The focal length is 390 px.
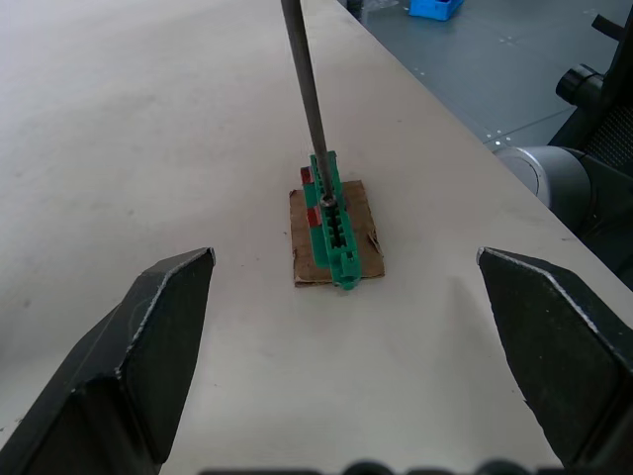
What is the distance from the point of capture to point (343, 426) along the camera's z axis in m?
0.100

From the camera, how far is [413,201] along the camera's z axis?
5.62 inches

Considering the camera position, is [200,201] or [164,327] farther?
[200,201]

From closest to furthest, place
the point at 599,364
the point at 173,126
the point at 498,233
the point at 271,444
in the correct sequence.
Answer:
the point at 599,364, the point at 271,444, the point at 498,233, the point at 173,126

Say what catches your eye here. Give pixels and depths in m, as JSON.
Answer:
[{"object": "little green block", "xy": [330, 233], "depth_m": 0.115}]

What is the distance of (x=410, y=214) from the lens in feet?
0.458

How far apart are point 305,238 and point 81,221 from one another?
0.308 ft

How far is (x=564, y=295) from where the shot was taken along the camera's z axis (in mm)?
69

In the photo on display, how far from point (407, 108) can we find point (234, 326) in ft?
0.404

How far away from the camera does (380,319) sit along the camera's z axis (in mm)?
117

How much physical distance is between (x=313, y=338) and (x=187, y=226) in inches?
2.65

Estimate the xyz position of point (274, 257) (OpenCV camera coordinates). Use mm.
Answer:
(-14, 8, 135)

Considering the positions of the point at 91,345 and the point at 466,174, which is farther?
the point at 466,174

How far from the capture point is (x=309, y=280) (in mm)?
121

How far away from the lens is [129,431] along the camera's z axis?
60 mm

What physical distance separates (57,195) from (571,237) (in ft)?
0.653

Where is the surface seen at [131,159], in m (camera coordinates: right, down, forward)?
(-0.084, -0.035, 0.176)

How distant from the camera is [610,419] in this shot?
0.059m
